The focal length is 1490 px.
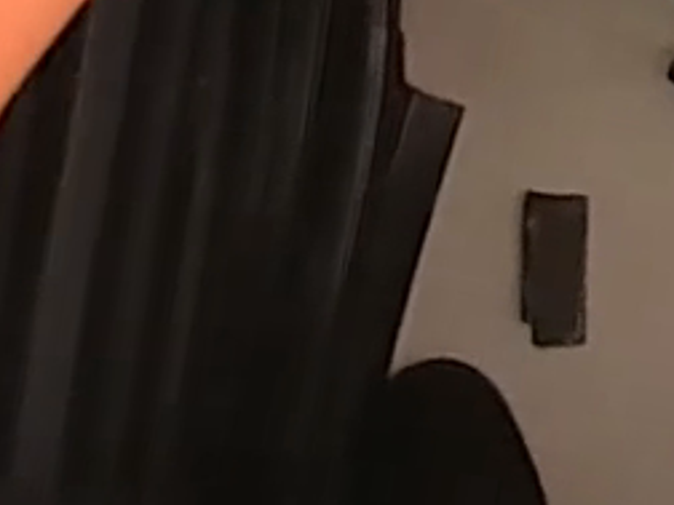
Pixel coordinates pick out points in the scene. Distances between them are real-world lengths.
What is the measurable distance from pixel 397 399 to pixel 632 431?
0.372 feet

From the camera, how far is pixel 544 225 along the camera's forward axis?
69.8 centimetres

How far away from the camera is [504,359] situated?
705mm

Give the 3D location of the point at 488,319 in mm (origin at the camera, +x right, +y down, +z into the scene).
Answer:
(72, 32, 705)

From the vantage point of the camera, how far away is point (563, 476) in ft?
2.296

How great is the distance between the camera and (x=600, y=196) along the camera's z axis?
0.694 m

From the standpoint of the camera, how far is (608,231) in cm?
69.5

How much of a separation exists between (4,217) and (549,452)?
12.56 inches

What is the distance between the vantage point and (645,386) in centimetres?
69.3

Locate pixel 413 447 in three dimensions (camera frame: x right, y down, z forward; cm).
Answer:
(3.7, 9.4, 71.6)

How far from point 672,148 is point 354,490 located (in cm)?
21.9

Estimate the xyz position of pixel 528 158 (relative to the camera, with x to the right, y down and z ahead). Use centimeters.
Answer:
(9.0, -4.4, 69.6)

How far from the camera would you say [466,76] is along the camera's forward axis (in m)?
0.696

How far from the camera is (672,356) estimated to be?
2.260 feet

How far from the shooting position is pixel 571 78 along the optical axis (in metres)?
0.691
